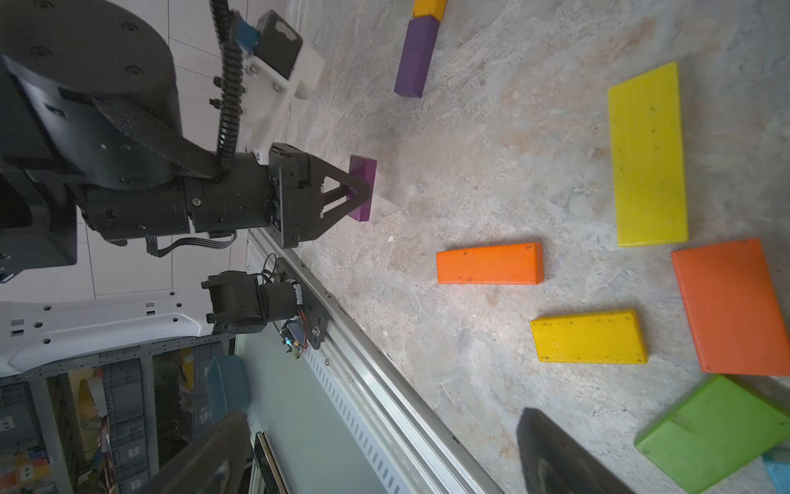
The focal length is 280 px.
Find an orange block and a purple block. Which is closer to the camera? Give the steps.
Orange block: at (503, 264), depth ≈ 22.3 cm
Purple block: at (424, 26), depth ≈ 26.7 cm
Depths: 22.3 < 26.7
Closer to the camera: orange block
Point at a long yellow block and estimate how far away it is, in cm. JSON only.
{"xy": [646, 129], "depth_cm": 15.7}
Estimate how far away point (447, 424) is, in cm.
29.2
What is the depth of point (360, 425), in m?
0.40
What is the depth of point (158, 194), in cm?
19.4
